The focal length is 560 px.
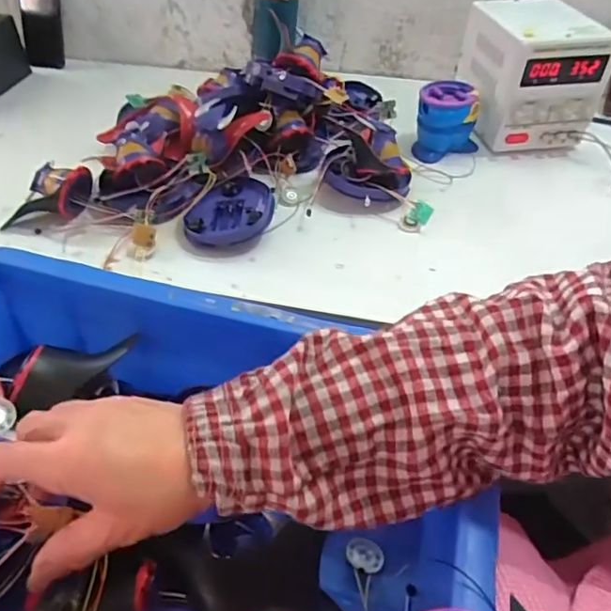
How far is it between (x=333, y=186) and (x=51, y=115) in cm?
45.2

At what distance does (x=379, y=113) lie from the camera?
0.807m

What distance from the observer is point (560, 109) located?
2.506 feet

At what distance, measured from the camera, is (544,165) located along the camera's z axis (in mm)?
802

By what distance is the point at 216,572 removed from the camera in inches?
13.58

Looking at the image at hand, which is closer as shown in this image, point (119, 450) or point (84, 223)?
point (119, 450)

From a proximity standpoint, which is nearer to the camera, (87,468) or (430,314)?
(87,468)

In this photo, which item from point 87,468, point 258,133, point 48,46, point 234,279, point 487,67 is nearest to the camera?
point 87,468

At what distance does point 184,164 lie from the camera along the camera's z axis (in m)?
0.681

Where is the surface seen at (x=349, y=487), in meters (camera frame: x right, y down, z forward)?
(0.022, 0.095, 0.301)

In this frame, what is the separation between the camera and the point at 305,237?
648 mm

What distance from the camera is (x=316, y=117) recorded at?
760mm

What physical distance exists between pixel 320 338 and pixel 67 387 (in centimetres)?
22.8

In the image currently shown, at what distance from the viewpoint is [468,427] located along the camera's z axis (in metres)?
0.285

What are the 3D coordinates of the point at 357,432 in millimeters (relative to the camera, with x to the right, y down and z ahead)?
(25, 63, 283)

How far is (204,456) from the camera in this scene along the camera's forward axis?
0.872ft

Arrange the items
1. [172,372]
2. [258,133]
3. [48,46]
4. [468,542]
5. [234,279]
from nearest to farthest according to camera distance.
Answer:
[468,542]
[172,372]
[234,279]
[258,133]
[48,46]

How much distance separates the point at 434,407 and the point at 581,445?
99 millimetres

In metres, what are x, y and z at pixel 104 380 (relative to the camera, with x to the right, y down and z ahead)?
(-0.164, 0.061, 0.451)

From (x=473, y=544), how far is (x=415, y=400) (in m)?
0.087

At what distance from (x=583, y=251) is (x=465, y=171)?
0.582 ft

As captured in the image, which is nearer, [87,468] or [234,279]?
[87,468]

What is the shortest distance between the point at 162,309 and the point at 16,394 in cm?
12.7
